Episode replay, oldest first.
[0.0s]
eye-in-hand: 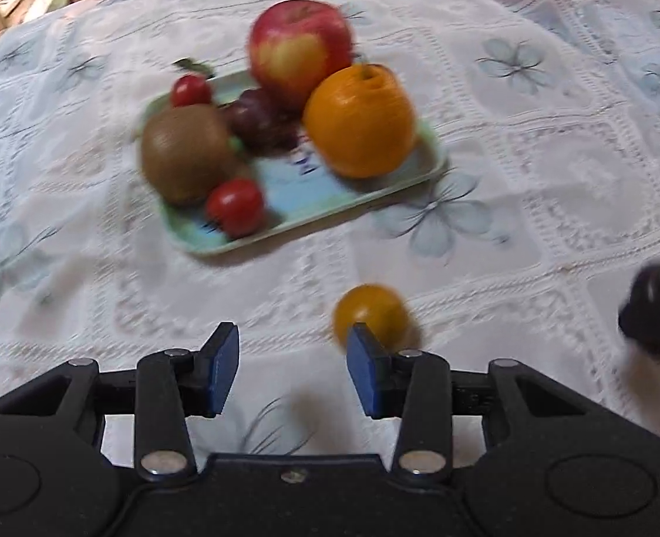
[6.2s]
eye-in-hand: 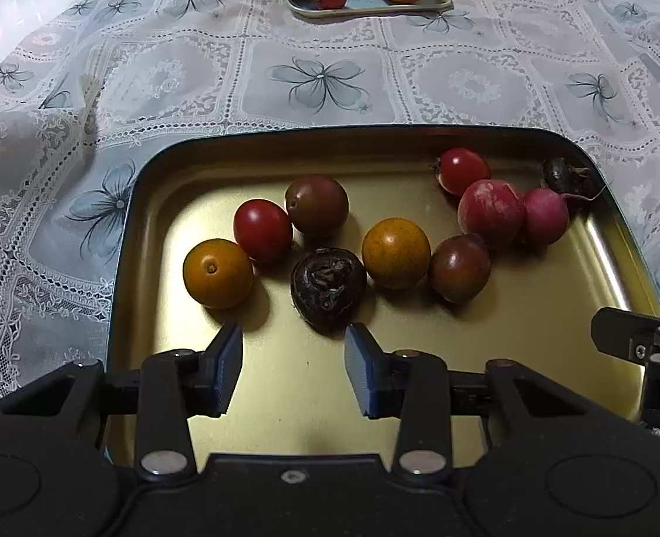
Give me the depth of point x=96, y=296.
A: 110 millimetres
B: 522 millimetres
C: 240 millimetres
C
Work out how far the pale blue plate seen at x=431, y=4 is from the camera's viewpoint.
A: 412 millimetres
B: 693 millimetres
A
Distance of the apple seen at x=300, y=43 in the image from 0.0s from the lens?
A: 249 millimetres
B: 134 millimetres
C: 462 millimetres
A
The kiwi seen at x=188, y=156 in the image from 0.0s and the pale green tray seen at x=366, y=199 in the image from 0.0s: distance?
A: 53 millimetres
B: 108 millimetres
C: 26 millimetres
B
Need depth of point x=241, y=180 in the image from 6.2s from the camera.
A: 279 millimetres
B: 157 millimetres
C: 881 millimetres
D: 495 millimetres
A
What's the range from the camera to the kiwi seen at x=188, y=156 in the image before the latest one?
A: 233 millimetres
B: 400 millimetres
A
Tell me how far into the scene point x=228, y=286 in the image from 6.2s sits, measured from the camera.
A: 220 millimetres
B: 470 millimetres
A
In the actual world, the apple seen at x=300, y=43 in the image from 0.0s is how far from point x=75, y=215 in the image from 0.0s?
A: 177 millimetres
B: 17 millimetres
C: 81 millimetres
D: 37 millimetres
A
